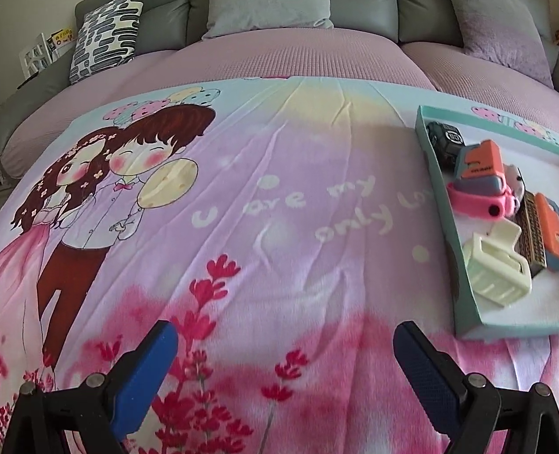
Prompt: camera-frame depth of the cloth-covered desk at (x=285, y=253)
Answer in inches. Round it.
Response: 7

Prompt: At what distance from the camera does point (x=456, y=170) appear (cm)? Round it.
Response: 17

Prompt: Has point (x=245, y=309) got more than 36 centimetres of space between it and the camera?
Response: No

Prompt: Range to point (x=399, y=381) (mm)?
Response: 118

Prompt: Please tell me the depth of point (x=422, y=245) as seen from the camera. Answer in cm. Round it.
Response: 17

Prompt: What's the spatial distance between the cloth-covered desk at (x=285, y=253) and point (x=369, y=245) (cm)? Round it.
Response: 6

